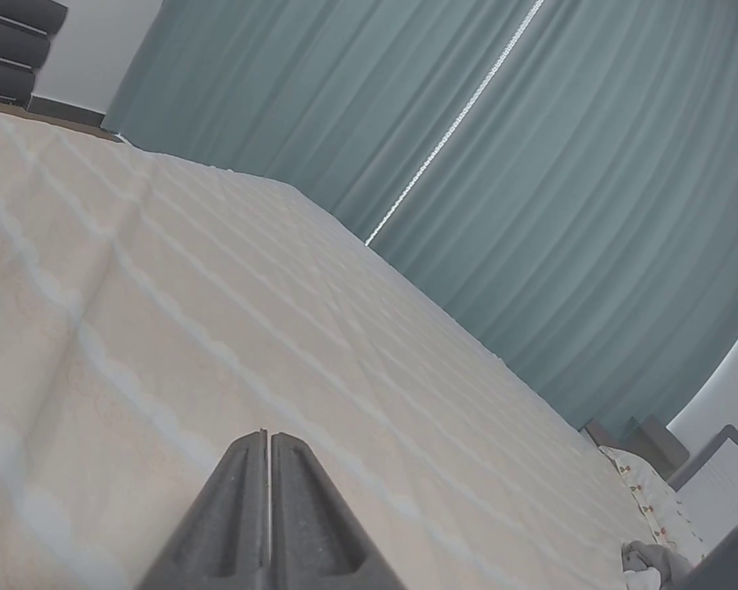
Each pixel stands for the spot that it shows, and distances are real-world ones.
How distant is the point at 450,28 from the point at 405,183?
2.190 ft

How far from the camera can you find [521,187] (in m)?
1.299

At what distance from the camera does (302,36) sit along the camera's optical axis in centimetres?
123.9

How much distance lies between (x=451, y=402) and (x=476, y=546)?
0.756ft

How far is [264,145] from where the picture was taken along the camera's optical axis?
1.369m

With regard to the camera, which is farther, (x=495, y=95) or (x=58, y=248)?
(x=495, y=95)

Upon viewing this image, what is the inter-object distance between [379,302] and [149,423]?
20.12 inches

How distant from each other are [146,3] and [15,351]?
203.2 centimetres

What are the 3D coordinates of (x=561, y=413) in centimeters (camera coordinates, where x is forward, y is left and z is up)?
(148.5, -87.1, -52.2)

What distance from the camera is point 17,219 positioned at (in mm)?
150

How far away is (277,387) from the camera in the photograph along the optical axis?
0.238 m

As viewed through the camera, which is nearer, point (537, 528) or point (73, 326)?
point (73, 326)

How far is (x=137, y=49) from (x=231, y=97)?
702 mm

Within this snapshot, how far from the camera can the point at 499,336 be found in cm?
143.5

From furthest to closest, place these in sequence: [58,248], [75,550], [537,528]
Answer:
[537,528]
[58,248]
[75,550]

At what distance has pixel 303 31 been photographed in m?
1.233

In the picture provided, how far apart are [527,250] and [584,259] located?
9.60 inches

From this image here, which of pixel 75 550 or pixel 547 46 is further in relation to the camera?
pixel 547 46

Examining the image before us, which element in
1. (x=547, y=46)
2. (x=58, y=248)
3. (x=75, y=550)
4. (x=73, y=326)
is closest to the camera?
(x=75, y=550)

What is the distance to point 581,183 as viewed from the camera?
49.86 inches

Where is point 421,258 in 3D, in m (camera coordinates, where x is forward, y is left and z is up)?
(1.402, -0.209, 0.142)

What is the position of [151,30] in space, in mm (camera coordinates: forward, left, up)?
(1267, 1066, 1418)

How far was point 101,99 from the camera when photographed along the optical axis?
1.294 meters
